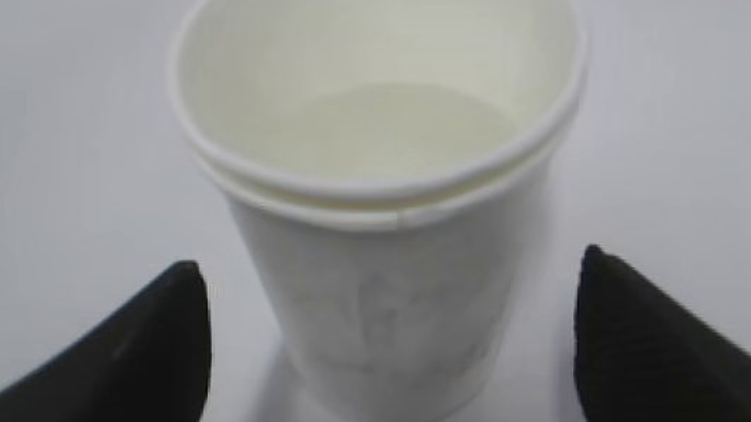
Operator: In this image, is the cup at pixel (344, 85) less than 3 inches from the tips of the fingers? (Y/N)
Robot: Y
